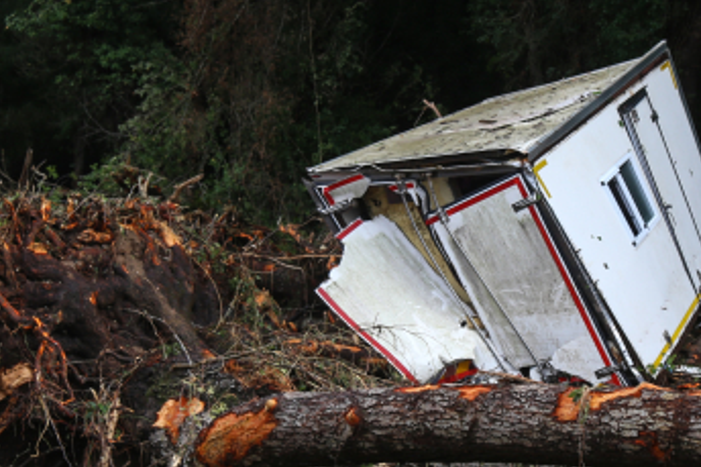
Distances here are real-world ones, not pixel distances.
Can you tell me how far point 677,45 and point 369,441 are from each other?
10.6 meters

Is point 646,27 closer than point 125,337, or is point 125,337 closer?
point 125,337

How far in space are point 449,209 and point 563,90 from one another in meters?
2.60

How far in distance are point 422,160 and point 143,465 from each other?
2905 millimetres

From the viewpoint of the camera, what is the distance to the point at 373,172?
789 cm

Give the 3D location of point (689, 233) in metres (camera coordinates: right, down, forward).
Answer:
(2.99, 0.00, 9.28)

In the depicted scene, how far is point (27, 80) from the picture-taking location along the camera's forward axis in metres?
25.6

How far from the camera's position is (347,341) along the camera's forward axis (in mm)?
7937

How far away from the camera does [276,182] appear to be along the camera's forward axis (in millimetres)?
14553

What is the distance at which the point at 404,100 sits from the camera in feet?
54.2

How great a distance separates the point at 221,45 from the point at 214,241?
5.56 meters

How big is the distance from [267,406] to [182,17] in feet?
36.8

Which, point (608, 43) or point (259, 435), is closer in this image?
point (259, 435)

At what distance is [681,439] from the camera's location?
13.5 feet

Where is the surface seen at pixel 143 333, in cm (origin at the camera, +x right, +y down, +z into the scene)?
(-130, 63, 694)

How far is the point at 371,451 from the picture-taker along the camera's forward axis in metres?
4.77

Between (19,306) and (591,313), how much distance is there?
12.0 ft

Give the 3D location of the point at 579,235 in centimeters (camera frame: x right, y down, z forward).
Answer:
(157, 1, 727)

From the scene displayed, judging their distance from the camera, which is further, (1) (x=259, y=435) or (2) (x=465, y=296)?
(2) (x=465, y=296)

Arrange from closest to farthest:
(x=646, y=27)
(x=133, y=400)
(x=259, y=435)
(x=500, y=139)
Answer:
1. (x=259, y=435)
2. (x=133, y=400)
3. (x=500, y=139)
4. (x=646, y=27)

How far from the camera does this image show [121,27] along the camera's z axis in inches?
685

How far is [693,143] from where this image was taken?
10190 mm

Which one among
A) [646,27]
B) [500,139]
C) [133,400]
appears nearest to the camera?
[133,400]
